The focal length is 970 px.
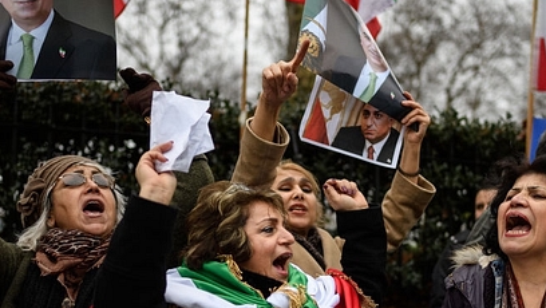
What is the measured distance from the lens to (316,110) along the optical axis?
4001mm

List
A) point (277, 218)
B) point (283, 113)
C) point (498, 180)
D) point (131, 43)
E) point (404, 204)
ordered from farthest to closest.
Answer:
point (131, 43)
point (283, 113)
point (498, 180)
point (404, 204)
point (277, 218)

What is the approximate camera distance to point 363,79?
13.1 feet

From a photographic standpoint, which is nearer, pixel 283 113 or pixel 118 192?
pixel 118 192

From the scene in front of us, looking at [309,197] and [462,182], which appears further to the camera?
[462,182]

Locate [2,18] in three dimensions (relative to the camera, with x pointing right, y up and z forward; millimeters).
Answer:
(-1006, 504, 3632)

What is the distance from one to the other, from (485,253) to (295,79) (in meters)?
0.98

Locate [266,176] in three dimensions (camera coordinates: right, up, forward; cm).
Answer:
(-2, -9, 377)

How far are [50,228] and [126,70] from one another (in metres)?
0.68

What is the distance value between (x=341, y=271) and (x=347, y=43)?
98 cm

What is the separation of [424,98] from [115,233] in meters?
22.3

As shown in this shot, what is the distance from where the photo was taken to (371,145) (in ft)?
13.2

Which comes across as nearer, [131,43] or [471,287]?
[471,287]

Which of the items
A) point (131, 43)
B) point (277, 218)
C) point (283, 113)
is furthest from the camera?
point (131, 43)

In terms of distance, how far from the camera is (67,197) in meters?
3.56

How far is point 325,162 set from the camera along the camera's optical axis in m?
7.84

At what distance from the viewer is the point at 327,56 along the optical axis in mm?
3971

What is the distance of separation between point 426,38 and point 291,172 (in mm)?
20131

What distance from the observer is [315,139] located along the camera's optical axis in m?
3.96

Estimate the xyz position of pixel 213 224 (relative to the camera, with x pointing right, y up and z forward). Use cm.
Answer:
(-20, -24, 328)

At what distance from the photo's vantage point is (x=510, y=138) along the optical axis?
335 inches

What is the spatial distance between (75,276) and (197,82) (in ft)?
65.9

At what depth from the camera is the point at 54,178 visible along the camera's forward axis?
3622 millimetres
